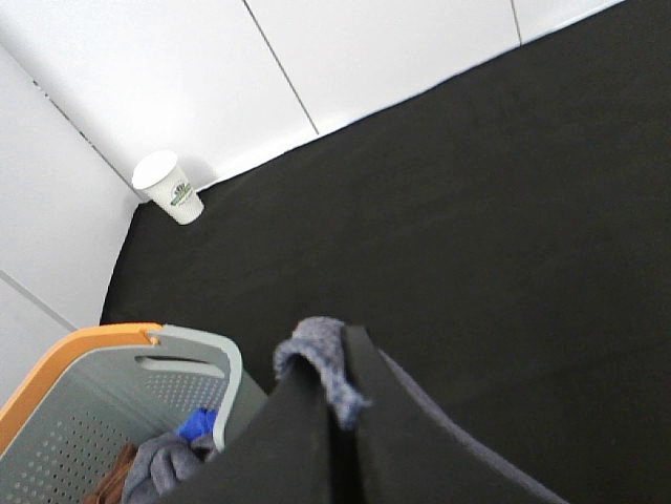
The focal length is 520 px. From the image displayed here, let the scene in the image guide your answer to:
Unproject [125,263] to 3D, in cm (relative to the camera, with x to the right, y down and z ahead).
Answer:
(-38.1, 6.2, 95.3)

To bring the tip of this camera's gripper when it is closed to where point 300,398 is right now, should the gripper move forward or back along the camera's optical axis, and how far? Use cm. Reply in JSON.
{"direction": "back", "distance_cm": 3.5}

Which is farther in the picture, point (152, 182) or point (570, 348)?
point (152, 182)

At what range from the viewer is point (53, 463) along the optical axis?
1.727 feet

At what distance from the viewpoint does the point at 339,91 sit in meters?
0.972

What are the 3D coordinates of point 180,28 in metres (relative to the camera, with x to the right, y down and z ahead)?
(-0.259, -0.339, 0.884)

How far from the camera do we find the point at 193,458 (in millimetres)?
520

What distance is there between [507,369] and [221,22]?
709 millimetres

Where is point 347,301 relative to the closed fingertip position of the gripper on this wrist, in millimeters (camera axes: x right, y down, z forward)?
(18, 62, 547)

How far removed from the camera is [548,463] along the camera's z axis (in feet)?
1.452

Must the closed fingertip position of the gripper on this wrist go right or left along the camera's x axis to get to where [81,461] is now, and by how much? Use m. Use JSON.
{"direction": "left", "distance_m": 0.265}

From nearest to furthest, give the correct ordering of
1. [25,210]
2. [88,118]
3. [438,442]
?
[438,442], [25,210], [88,118]

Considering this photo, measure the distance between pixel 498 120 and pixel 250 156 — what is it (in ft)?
1.626

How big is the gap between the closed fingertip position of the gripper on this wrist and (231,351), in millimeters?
316

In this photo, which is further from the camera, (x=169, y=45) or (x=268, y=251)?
(x=169, y=45)

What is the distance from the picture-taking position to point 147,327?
49.2 cm

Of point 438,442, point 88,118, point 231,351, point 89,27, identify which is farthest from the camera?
point 88,118

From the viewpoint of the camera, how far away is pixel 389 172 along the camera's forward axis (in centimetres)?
82.0

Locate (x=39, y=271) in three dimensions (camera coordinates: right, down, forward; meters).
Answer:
(-0.416, 0.060, 0.739)

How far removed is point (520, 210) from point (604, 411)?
0.266 meters

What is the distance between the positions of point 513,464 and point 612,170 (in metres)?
0.371

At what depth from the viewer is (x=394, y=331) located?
605 mm

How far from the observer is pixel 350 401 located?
0.086 meters

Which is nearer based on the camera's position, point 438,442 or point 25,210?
point 438,442

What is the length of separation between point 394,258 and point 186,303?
347mm

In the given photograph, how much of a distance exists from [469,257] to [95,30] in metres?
0.718

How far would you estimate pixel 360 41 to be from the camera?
914 mm
